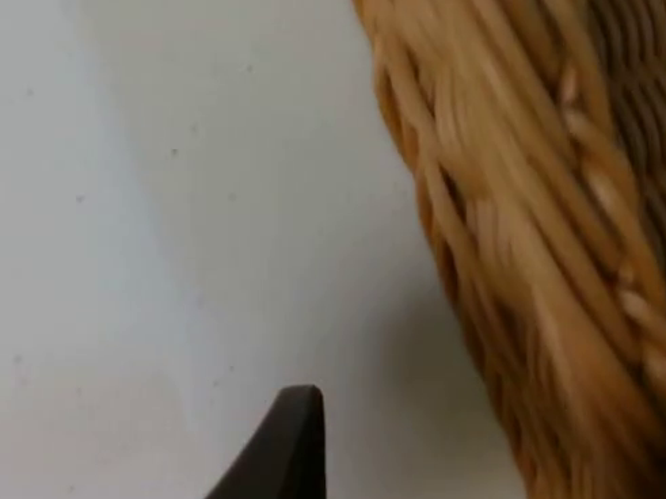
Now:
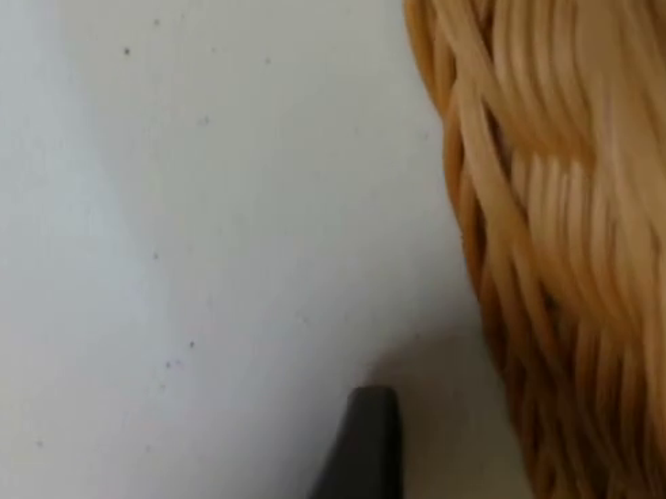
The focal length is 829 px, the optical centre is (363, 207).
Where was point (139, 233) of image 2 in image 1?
[201, 277]
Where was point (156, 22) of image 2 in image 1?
[202, 122]
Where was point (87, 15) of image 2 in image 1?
[153, 123]
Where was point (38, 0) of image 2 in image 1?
[119, 116]
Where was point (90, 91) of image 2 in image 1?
[159, 176]
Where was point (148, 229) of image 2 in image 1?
[208, 274]
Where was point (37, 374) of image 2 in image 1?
[136, 386]
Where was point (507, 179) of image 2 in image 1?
[468, 209]
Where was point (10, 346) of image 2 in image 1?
[116, 366]
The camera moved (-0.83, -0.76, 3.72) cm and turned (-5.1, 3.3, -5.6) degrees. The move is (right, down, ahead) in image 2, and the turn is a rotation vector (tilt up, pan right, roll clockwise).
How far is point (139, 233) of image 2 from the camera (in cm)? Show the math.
Same point in image 1: (201, 277)
Lens distortion: small
Corrected for the turn = (201, 277) rotated by (5.1, -3.3, 5.6) degrees = (149, 185)
Parallax in y = 185 - 233 = -48 px
Pixels from centre = 185 - 207 = -22 px
Depth = (focal length · move down - pixels from centre · move ahead) / parallax = (829 · (-0.76) - (-22) · 3.72) / (-48) = (-630.04 - (-81.84)) / (-48) = -548.2 / (-48) = 11.4 cm
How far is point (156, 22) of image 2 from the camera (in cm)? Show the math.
Same point in image 1: (202, 122)
Lens distortion: small
Corrected for the turn = (202, 122) rotated by (5.1, -3.3, 5.6) degrees = (162, 27)
Parallax in x = 162 - 156 = 6 px, too small to triangulate
Depth by eye ≈ 11.3 cm
